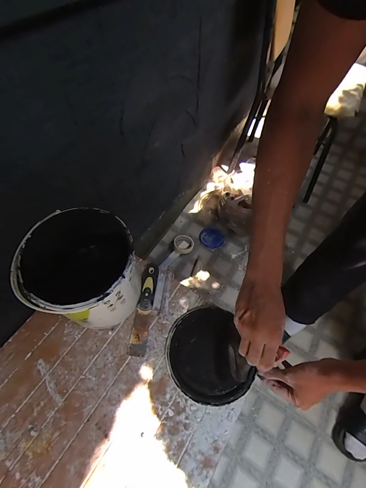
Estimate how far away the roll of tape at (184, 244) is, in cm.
113.2
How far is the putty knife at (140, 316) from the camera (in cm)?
53.2
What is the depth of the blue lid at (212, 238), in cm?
117.9
